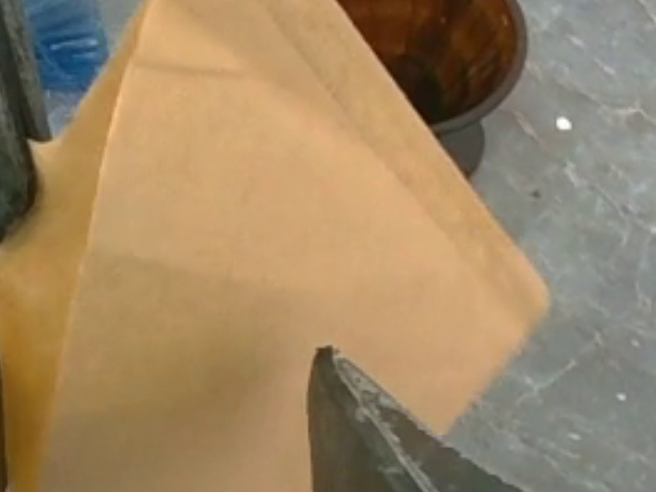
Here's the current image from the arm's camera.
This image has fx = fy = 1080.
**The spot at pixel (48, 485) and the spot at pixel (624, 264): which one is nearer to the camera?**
the spot at pixel (48, 485)

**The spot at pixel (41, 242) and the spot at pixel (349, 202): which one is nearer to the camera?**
the spot at pixel (41, 242)

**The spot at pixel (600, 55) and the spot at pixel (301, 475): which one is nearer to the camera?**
the spot at pixel (301, 475)

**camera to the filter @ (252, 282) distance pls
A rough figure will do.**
15 cm

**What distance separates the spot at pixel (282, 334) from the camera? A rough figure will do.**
16 cm

